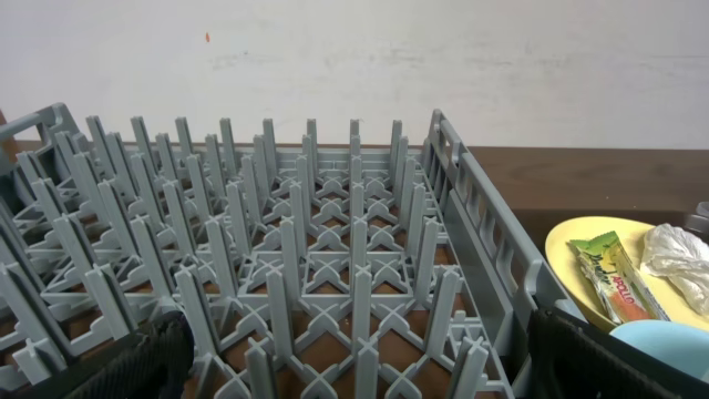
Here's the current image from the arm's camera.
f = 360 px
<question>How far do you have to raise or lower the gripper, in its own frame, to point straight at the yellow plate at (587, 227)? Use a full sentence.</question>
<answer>The up/down offset of the yellow plate at (587, 227) from the tool axis, in the gripper's frame, is 129 mm down.</answer>
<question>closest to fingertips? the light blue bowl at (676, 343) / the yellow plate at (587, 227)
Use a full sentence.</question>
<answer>When the light blue bowl and the yellow plate are compared by distance to the fingertips, the closer is the light blue bowl.</answer>
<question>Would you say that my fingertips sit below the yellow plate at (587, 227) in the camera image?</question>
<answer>Yes.</answer>
